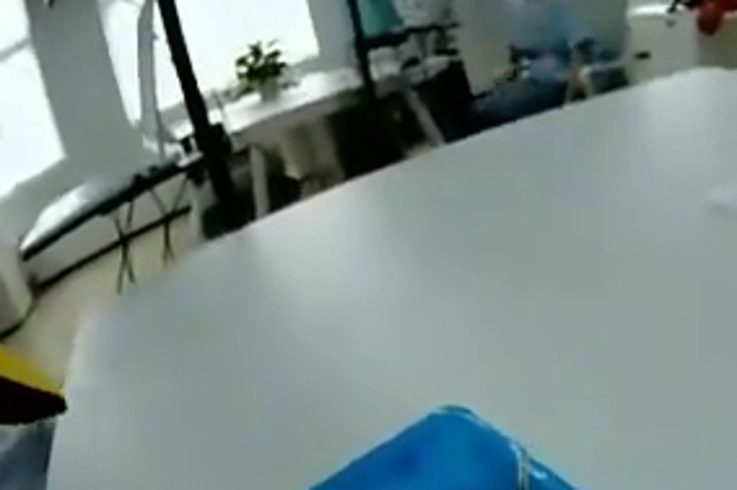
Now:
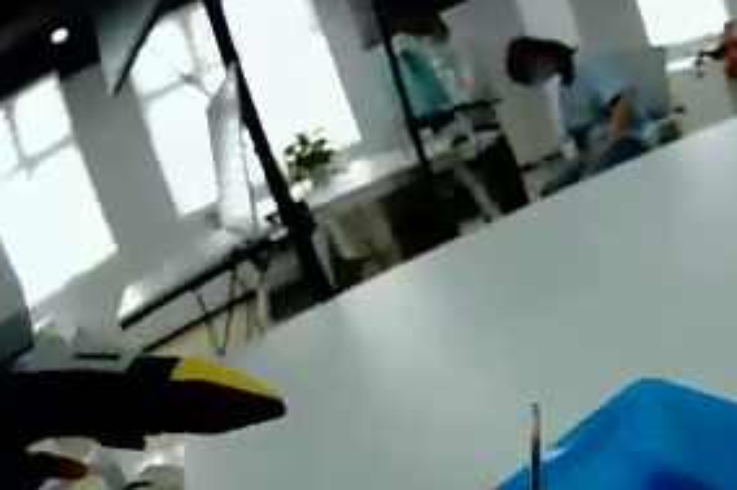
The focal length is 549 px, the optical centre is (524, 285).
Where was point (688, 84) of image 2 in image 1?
[657, 30]
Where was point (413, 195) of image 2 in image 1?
[358, 117]
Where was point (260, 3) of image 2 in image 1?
out of view
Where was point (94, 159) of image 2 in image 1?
[48, 63]
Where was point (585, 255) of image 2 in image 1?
[488, 213]
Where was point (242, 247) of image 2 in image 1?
[148, 173]
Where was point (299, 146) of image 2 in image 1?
[252, 57]
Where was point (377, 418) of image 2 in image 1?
[233, 385]
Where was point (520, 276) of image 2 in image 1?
[415, 230]
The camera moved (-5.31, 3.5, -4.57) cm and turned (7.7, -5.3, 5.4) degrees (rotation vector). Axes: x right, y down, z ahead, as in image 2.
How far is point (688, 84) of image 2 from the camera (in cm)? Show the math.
Same point in image 1: (657, 30)
Lens distortion: too large to triangulate
Estimated depth ≈ 301.0 cm
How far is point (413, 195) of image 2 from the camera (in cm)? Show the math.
Same point in image 1: (358, 117)
Lens distortion: too large to triangulate
Estimated depth ≈ 260.6 cm
